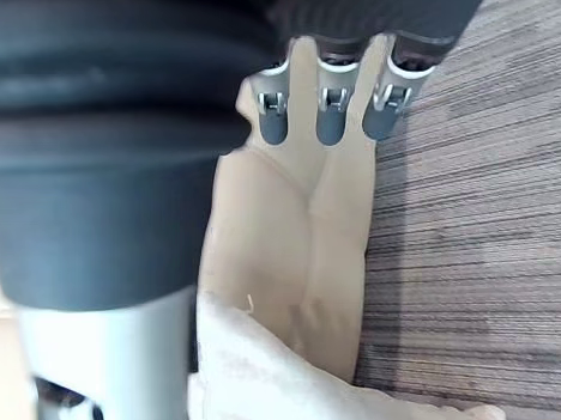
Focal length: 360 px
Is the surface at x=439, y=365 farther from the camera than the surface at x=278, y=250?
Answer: Yes
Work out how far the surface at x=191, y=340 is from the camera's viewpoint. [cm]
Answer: 7.9
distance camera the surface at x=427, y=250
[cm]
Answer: 57.8
